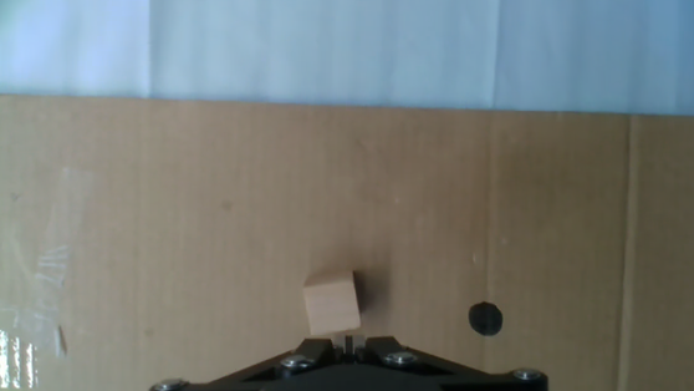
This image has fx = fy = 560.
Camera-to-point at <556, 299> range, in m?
I'd estimate 0.356 m.
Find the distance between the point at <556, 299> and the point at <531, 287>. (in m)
I'd say 0.018 m.
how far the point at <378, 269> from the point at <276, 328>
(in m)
I'd say 0.075 m.
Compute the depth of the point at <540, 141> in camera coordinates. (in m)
0.351 m from the camera.
